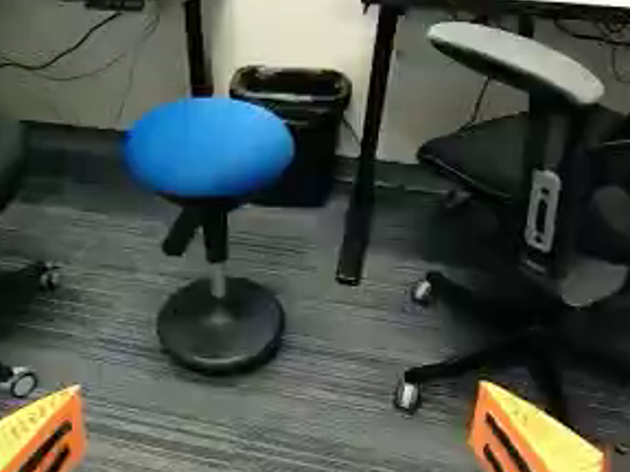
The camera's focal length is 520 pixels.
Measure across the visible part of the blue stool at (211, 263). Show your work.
Actual size ≈ 59.6 cm
Endpoints: (211, 99), (211, 374)
Size in pixels = 374 - 99 = 275 px
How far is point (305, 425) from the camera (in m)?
1.151
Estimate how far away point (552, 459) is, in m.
0.131
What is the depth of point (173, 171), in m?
0.876
